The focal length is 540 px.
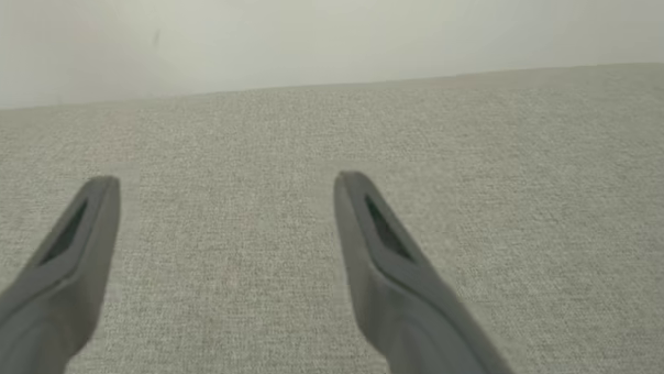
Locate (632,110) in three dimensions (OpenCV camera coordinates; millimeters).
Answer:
(184, -49, 362)

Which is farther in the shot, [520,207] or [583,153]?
[583,153]

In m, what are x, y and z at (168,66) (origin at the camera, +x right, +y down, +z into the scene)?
(-0.168, -0.124, 0.534)

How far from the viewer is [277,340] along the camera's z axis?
0.678 feet

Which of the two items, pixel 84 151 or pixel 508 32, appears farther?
pixel 508 32

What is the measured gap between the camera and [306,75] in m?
0.554

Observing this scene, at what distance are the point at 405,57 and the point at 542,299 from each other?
0.371 meters

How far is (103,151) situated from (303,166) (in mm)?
124

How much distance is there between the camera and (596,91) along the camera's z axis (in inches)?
15.26

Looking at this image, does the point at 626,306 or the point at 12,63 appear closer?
the point at 626,306

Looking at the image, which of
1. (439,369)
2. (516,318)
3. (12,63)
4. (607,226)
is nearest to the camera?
(439,369)

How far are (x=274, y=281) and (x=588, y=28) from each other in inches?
18.49

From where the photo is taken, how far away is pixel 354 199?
102 millimetres

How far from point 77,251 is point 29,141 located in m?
0.290

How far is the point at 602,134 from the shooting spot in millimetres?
332

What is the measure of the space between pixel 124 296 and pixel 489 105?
256 mm

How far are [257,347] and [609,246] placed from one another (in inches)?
6.14

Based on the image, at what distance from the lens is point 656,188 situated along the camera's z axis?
29.0 cm

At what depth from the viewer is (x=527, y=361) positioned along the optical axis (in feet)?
0.673

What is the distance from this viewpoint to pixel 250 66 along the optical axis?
54.3cm

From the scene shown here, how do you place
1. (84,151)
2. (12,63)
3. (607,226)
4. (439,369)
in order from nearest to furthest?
1. (439,369)
2. (607,226)
3. (84,151)
4. (12,63)

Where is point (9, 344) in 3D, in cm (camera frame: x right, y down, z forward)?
(-4.2, 2.1, 6.7)

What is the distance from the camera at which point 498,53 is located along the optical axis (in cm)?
56.3
